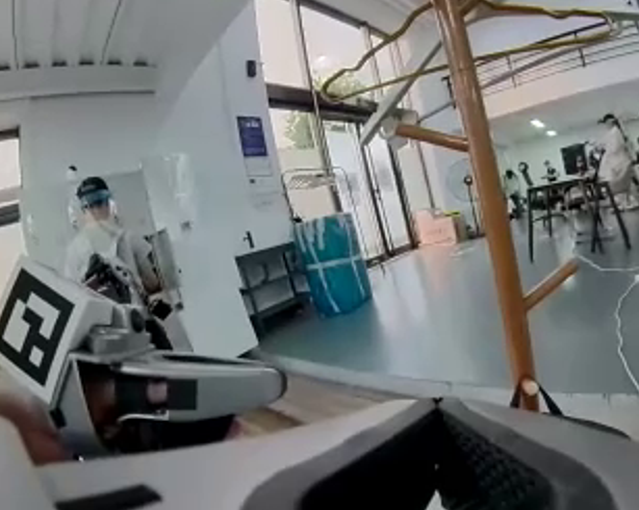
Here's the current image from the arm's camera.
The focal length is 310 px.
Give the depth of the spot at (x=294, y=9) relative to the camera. 415.6 cm
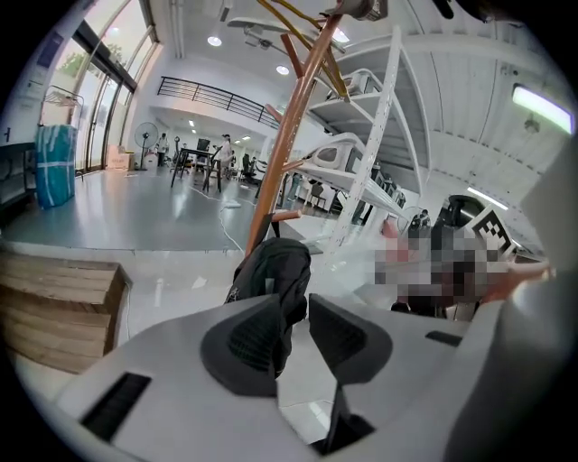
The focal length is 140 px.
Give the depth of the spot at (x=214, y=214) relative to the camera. 156.0 cm
